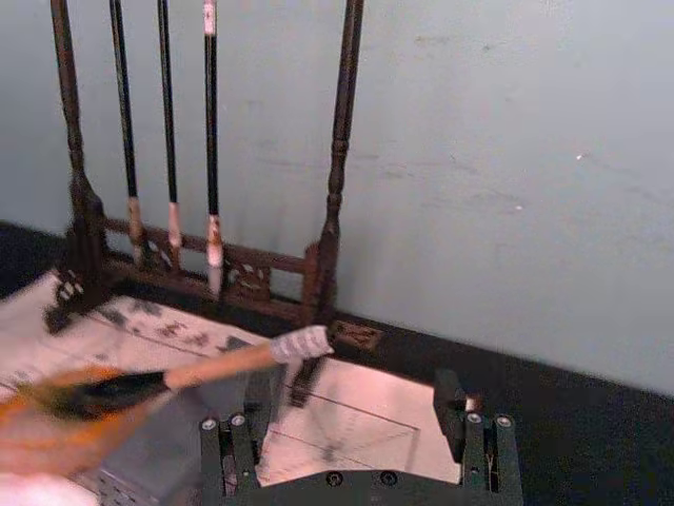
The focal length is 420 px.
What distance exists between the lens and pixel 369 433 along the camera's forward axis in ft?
1.043

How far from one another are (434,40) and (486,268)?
21.7cm

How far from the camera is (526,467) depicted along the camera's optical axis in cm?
30.2

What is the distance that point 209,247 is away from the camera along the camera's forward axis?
353 mm

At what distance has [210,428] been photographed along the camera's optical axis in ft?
0.439

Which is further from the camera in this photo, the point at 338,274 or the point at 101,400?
the point at 338,274

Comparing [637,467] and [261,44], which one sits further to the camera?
[261,44]

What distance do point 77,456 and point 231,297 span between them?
0.162 metres

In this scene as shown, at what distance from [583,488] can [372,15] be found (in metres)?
0.411

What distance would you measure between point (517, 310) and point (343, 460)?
234 millimetres

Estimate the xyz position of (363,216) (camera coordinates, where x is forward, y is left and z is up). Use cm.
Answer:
(43.8, -3.1, 3.9)

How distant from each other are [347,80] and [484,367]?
0.967 feet

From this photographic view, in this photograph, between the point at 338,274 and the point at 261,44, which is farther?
the point at 338,274

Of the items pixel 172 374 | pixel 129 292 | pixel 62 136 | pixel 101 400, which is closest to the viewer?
pixel 172 374

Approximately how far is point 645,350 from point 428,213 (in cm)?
24.1

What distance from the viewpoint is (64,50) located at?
34.3 cm

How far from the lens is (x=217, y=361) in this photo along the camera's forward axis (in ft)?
0.784

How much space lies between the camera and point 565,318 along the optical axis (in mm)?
403

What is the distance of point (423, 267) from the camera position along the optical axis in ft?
1.426

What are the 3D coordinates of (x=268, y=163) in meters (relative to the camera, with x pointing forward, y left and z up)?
(0.457, 0.073, 0.099)

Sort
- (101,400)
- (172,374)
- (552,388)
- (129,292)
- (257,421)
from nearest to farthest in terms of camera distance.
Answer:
(257,421) → (172,374) → (101,400) → (552,388) → (129,292)

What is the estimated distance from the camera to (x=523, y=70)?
1.123 ft

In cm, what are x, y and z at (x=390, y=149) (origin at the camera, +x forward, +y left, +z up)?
(40.4, -5.4, 10.1)
